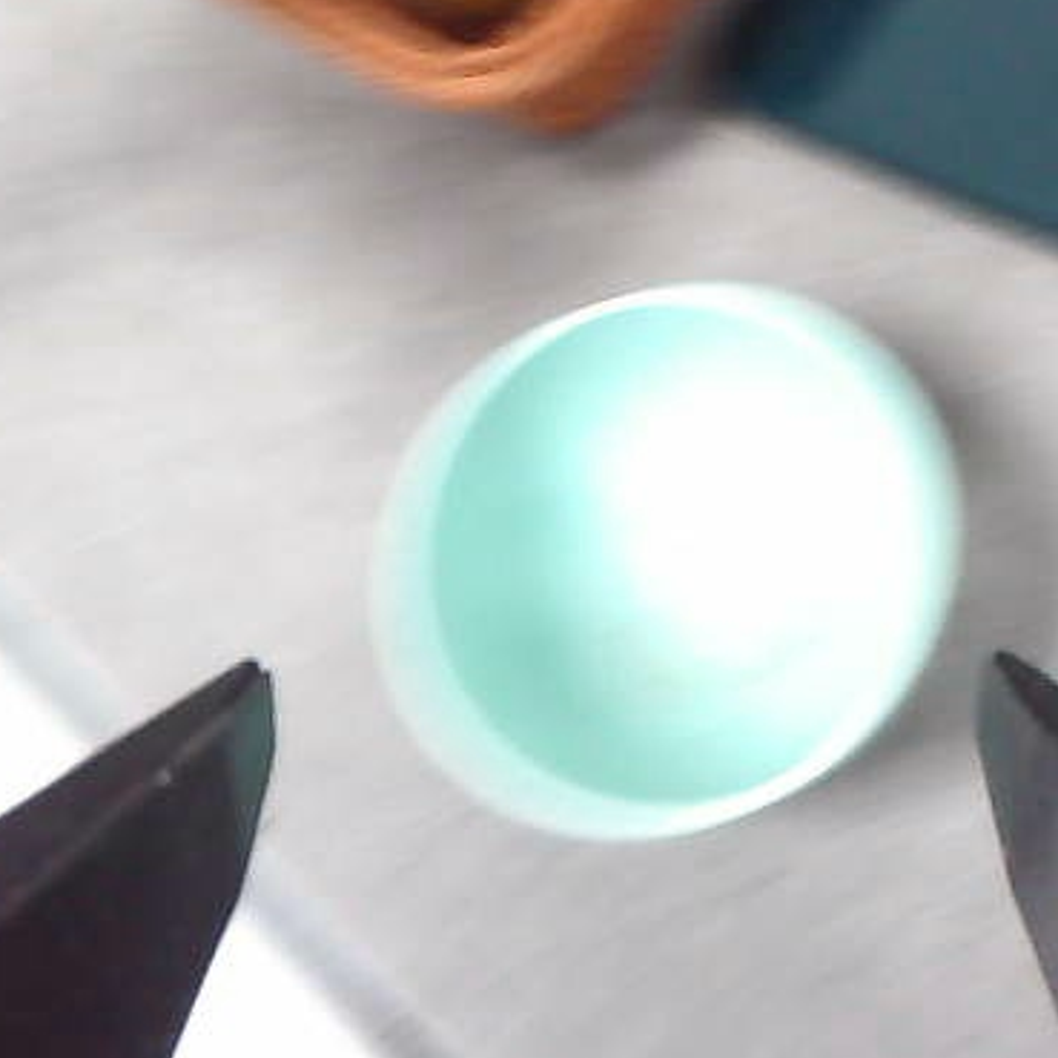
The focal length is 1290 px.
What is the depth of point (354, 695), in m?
0.342
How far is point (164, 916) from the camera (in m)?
0.099
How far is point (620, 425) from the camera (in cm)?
32.5
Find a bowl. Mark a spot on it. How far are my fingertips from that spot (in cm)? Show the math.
Where the fingertips would meet: at (635, 699), depth ≈ 12.3 cm
Bowl: at (669, 543), depth ≈ 32.9 cm
Forward = object depth - fingertip depth = 32.9 - 12.3 = 20.6 cm
Right of the fingertips ≈ 1.0 cm
Down from the fingertips ≈ 1.0 cm
Total distance = √(forward² + right² + down²) = √(20.6² + 1.0² + 1.0²) = 20.6 cm
